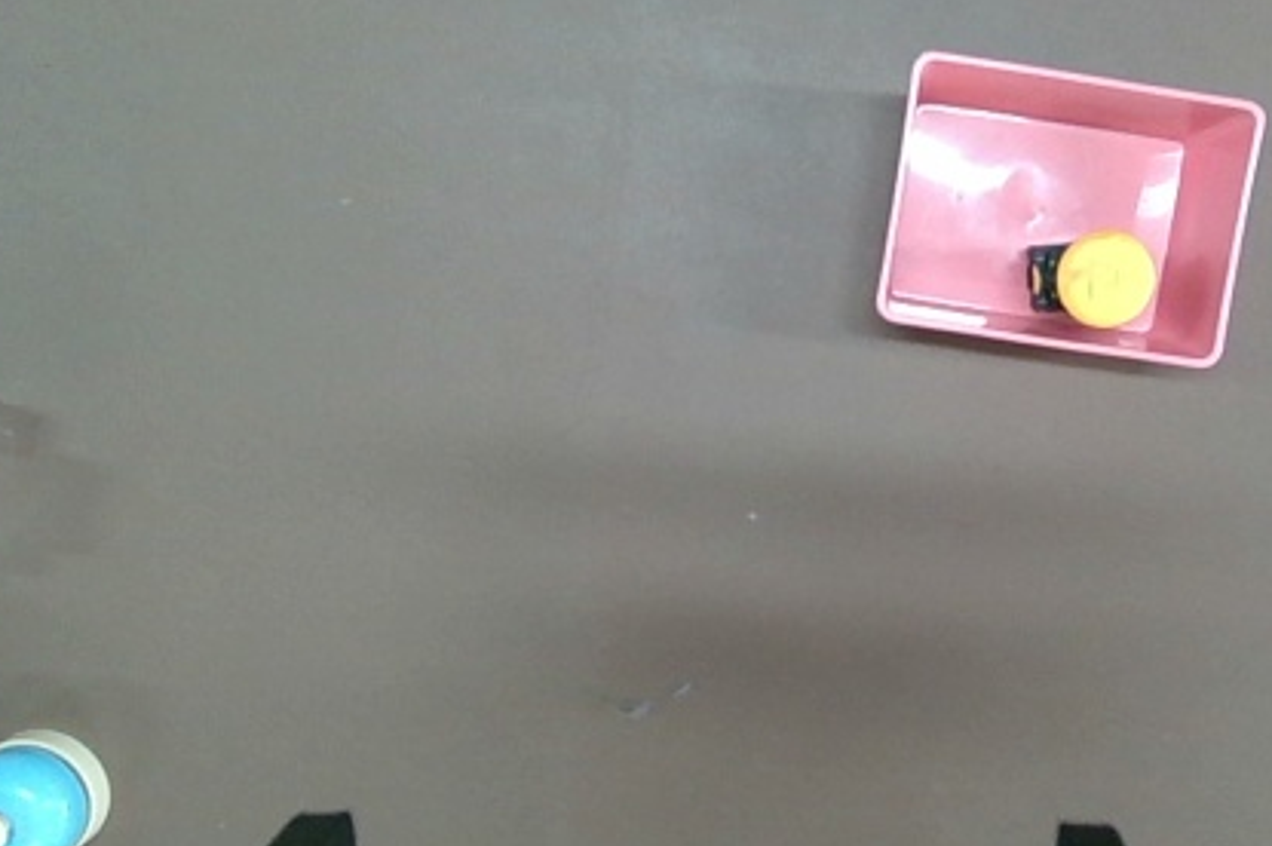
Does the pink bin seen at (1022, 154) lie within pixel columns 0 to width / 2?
no
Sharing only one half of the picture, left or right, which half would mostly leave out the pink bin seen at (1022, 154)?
left
